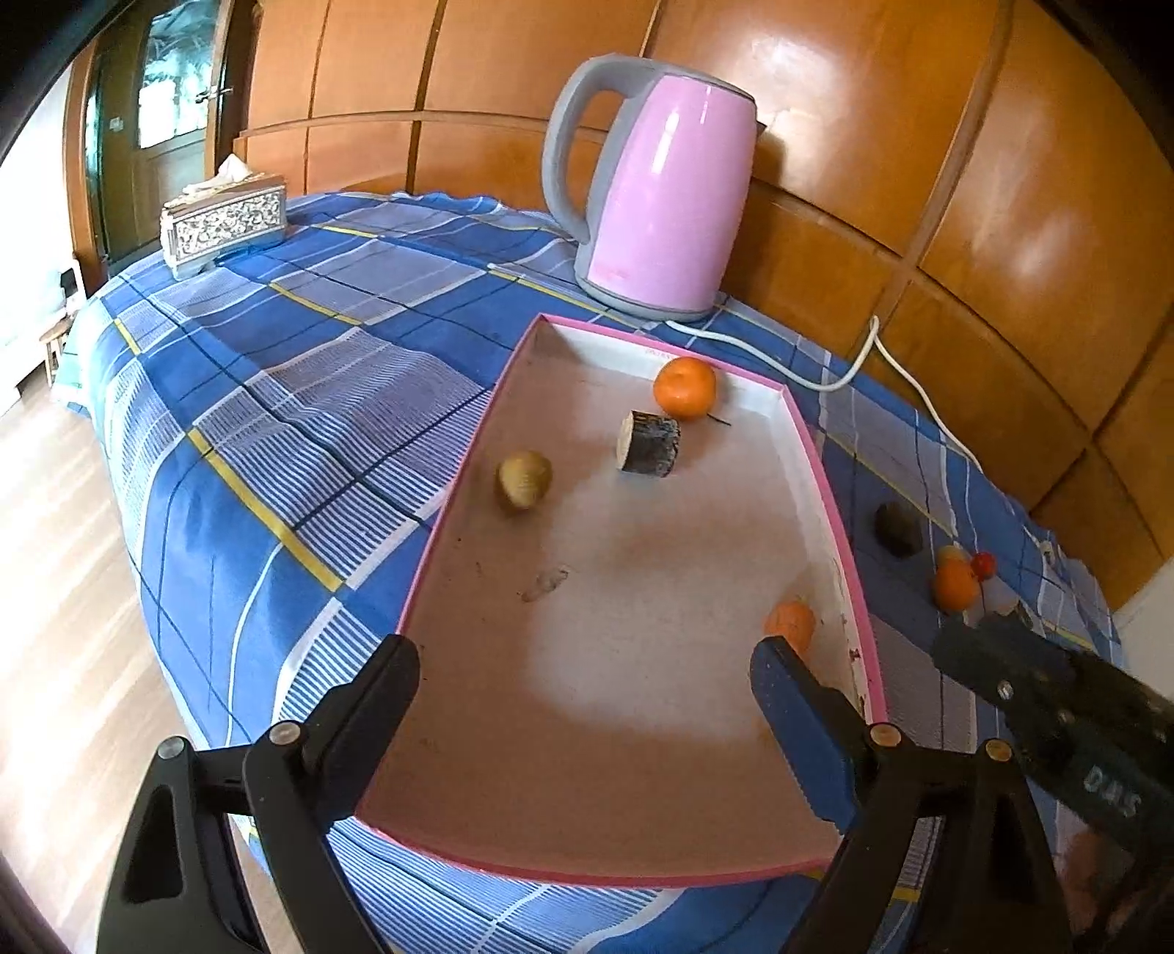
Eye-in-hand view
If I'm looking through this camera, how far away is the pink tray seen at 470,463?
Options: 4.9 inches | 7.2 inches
7.2 inches
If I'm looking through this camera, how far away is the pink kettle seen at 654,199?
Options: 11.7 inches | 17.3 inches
11.7 inches
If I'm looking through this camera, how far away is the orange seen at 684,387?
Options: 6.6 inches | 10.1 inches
10.1 inches
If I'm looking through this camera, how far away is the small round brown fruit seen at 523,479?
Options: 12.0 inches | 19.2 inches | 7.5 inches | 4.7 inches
7.5 inches
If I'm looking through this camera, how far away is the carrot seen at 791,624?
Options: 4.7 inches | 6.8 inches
6.8 inches
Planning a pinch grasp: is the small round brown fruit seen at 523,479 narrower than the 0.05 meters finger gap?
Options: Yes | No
Yes
